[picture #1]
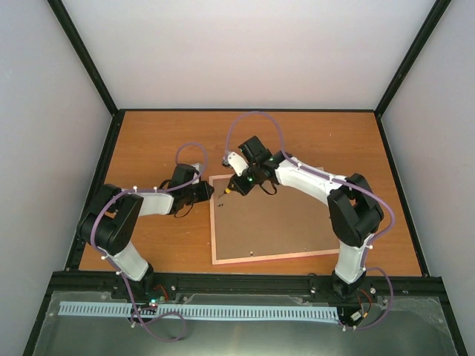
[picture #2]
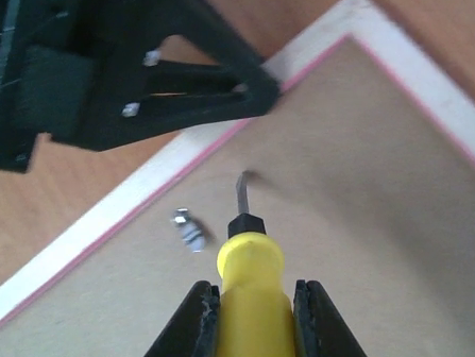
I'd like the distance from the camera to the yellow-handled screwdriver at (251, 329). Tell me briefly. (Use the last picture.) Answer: Depth: 0.073 meters.
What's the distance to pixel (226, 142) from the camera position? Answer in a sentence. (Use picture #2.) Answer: The depth is 0.196 meters.
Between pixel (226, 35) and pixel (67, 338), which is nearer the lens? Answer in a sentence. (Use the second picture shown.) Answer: I'd say pixel (226, 35).
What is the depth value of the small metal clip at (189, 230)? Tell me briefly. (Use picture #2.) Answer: Roughly 0.195 meters from the viewpoint.
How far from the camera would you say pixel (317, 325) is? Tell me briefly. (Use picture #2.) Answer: Roughly 0.068 meters.
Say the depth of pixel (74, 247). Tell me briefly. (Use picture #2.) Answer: About 0.204 meters from the camera.
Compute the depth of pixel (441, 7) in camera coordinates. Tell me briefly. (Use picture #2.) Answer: Estimated at 0.182 meters.
